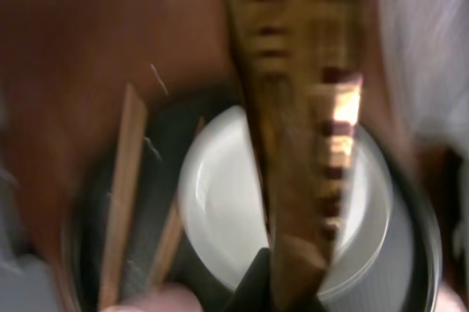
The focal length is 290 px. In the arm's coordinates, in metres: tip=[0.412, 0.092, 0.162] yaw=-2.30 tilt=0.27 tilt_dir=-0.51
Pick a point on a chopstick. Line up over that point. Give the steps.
Chopstick: at (134, 110)
Going straight down, the gripper lands at: (286, 167)
Offset right in the picture: about -0.138 m
Offset up in the picture: about 0.050 m
Picture right, in the arm's axes = (cos(yaw), sin(yaw)) = (cos(-2.30), sin(-2.30)) = (-0.666, -0.746)
Picture up, in the arm's axes = (-sin(yaw), cos(yaw)) = (0.746, -0.666)
Move = offset right * picture right + offset up * picture up = -0.138 * (-0.666, -0.746) + 0.050 * (0.746, -0.666) = (0.129, 0.070) m
Goal = tip + move = (0.412, 0.092) + (0.129, 0.070) = (0.541, 0.162) m
Distance to move = sqrt(0.129^2 + 0.070^2) = 0.147 m
Lined up already (within 0.02 m)? 0.147 >= 0.02, so no
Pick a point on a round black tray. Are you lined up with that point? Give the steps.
Round black tray: at (395, 292)
Going straight down, the gripper lands at: (286, 167)
Offset right in the picture: about 0.107 m
Offset up in the picture: about -0.121 m
Picture right, in the arm's axes = (cos(yaw), sin(yaw)) = (cos(-2.30), sin(-2.30)) = (-0.666, -0.746)
Picture up, in the arm's axes = (-sin(yaw), cos(yaw)) = (0.746, -0.666)
Move = offset right * picture right + offset up * picture up = 0.107 * (-0.666, -0.746) + (-0.121) * (0.746, -0.666) = (-0.162, 0.001) m
Goal = tip + move = (0.412, 0.092) + (-0.162, 0.001) = (0.250, 0.093) m
Distance to move = sqrt((-0.162)^2 + 0.001^2) = 0.162 m
Lined up (within 0.02 m)? 0.162 >= 0.02, so no
